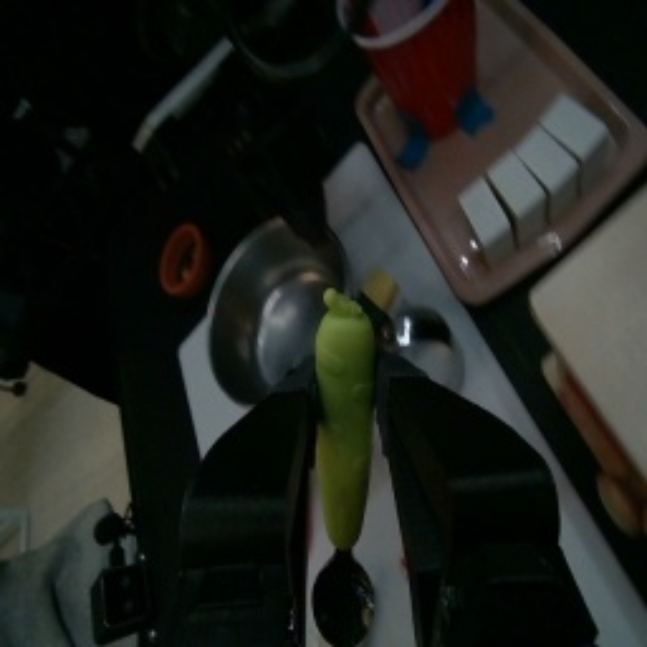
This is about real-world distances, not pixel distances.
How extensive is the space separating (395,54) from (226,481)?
0.887ft

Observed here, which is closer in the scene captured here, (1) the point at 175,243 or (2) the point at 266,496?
(2) the point at 266,496

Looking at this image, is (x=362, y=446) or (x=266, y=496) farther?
(x=362, y=446)

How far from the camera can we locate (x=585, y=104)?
11.63 inches

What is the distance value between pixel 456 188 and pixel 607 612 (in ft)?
0.792

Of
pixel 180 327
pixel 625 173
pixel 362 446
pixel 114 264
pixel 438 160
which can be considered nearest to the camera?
pixel 362 446

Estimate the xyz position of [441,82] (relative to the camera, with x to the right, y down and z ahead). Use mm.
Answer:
(88, -137, 301)

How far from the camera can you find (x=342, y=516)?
14.3 centimetres

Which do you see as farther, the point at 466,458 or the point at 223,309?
the point at 223,309

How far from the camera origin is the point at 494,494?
0.237ft

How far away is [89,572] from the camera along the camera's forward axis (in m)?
0.657

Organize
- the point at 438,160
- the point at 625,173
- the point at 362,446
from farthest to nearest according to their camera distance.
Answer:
the point at 438,160, the point at 625,173, the point at 362,446

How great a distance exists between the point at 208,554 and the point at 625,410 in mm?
167

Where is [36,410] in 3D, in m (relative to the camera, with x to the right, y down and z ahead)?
(-1.373, 0.315, 1.866)

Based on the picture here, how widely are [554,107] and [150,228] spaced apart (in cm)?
51.5

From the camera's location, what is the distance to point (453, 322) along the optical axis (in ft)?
1.012

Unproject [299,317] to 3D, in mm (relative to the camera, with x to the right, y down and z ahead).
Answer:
(-25, -4, 382)

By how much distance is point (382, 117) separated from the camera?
0.393 metres

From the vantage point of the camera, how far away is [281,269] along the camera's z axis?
1.312 feet

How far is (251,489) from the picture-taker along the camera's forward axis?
75mm

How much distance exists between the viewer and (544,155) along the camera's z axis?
0.267m

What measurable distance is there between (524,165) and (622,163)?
0.209 feet

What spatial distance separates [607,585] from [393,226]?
0.801ft
